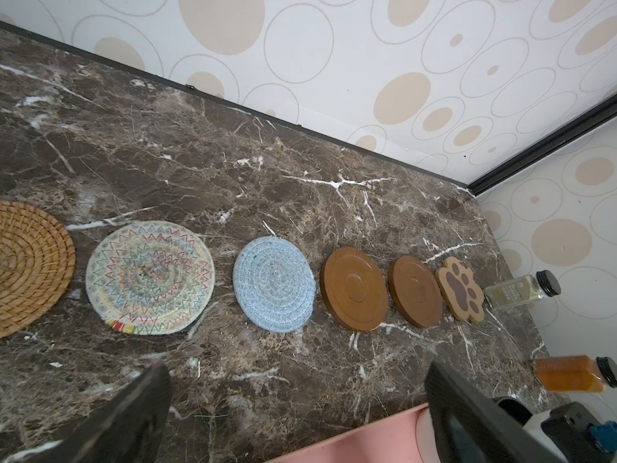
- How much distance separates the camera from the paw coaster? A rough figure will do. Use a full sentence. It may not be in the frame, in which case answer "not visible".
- From the viewpoint of this photo, the paw coaster is 49 centimetres away.
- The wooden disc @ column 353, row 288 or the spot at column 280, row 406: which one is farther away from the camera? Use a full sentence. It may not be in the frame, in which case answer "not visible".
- Checking the wooden disc @ column 353, row 288 against the spot at column 280, row 406, the farther from the camera turns out to be the wooden disc @ column 353, row 288.
